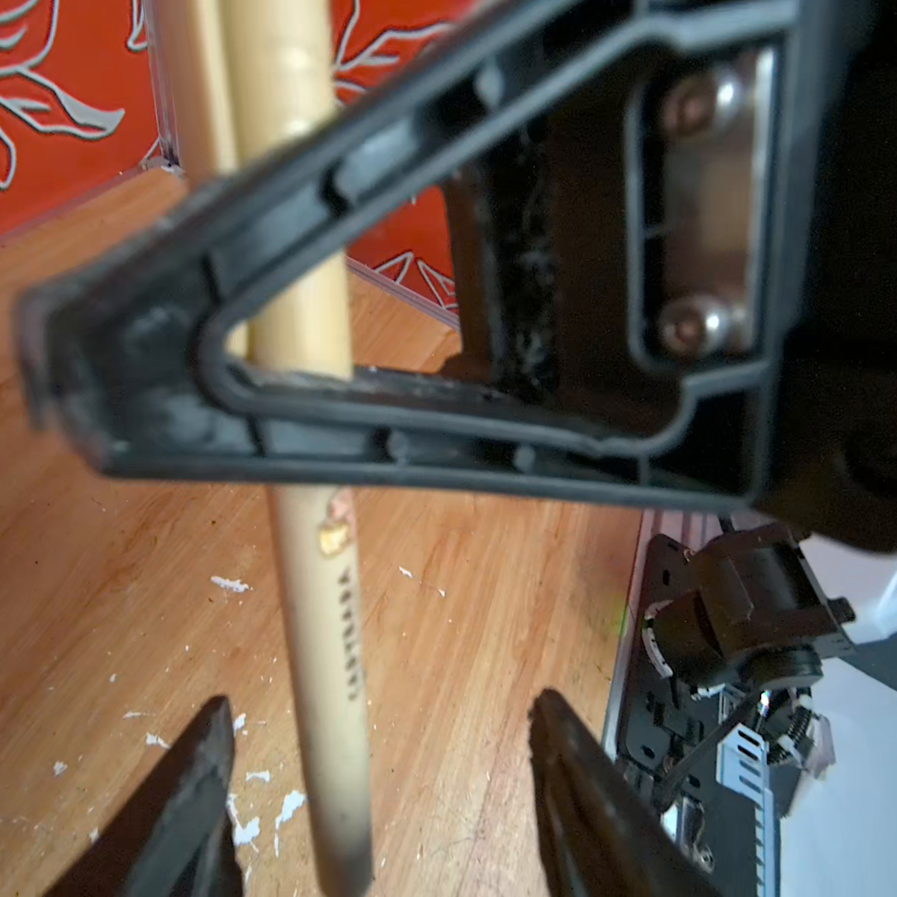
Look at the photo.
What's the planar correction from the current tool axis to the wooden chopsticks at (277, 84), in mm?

9 mm left and 94 mm up in the end effector's frame.

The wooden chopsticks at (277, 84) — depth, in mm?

Close to 48 mm.

